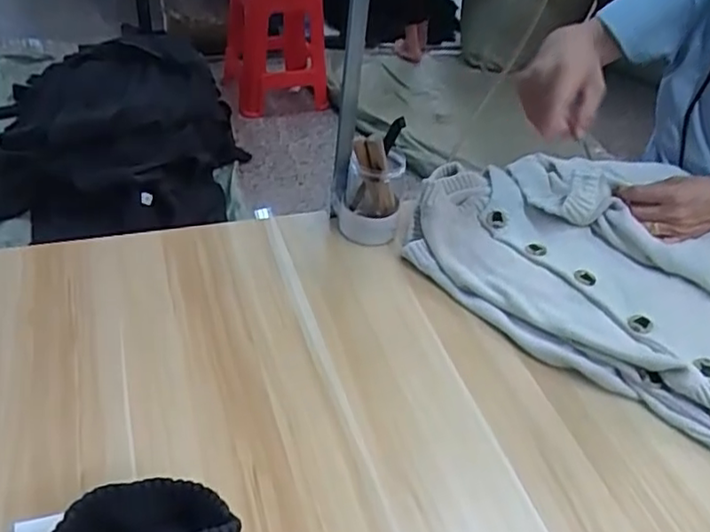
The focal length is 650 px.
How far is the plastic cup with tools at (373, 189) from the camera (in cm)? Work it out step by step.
Endpoints: (400, 116), (382, 245)
True span ≈ 18.1 cm
Apparent span = √((400 − 382)² + (245 − 116)²) = 130 px
Distance from the camera = focal length × true span / apparent span = 650 × 18.1 / 130 = 90.5 cm
